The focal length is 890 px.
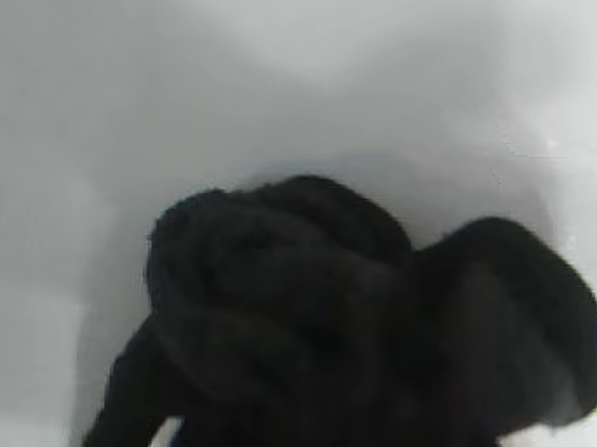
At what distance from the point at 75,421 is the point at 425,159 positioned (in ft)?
0.250

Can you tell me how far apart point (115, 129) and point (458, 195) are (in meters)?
0.055

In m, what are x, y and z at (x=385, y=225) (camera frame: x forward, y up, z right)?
(0.137, 0.000, 0.013)

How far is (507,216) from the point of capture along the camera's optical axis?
13.9cm

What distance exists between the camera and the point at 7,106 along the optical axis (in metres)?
0.143

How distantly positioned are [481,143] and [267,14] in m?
0.038

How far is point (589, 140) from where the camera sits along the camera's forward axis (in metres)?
0.135

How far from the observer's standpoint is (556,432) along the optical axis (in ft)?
0.489

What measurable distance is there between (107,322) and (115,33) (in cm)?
4.8

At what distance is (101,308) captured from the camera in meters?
0.151

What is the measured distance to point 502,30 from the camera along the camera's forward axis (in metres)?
0.132

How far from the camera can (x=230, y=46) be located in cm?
13.7

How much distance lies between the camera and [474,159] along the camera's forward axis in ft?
0.450

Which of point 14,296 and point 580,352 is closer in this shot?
point 580,352

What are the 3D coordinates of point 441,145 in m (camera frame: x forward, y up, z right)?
(0.137, 0.012, 0.022)

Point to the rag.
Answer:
(345, 312)
